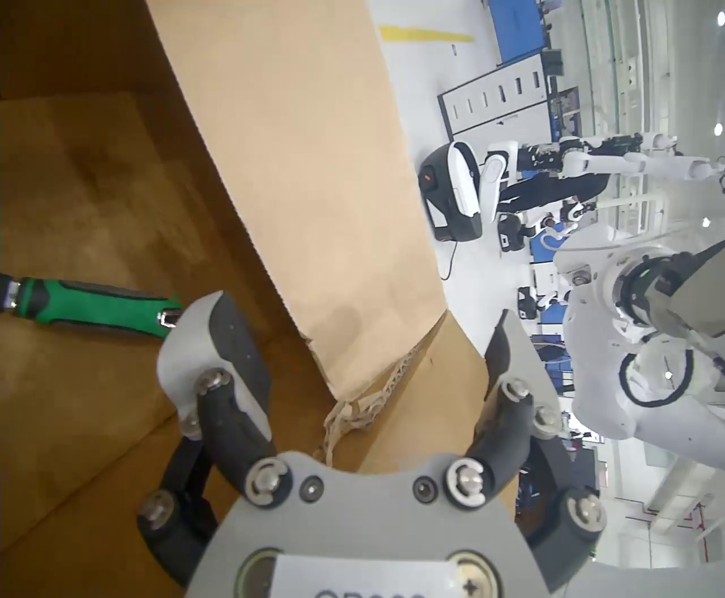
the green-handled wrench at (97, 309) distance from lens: 15 cm
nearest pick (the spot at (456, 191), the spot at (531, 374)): the spot at (531, 374)
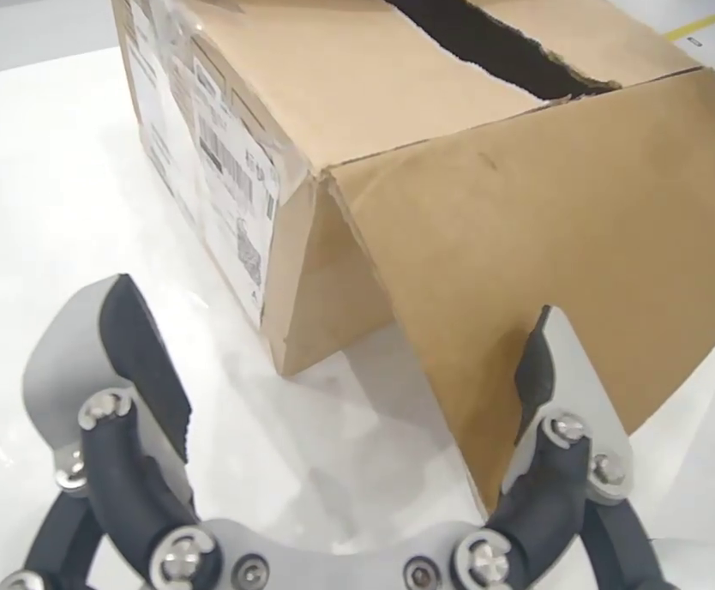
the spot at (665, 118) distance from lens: 20 cm
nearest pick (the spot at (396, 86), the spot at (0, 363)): the spot at (396, 86)
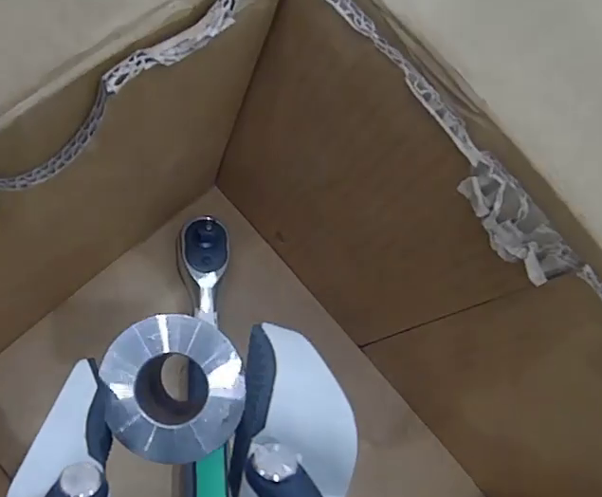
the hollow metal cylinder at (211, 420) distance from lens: 10 cm
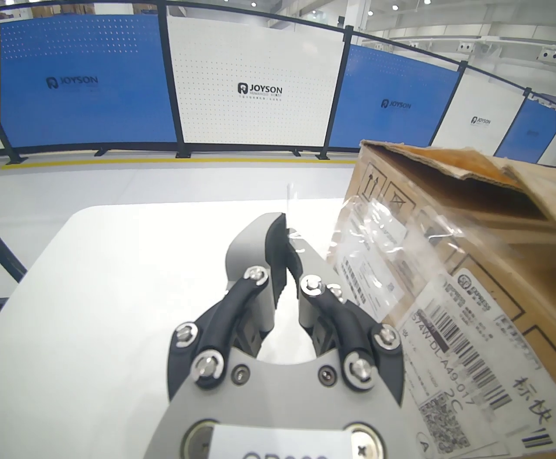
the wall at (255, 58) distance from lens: 168 cm
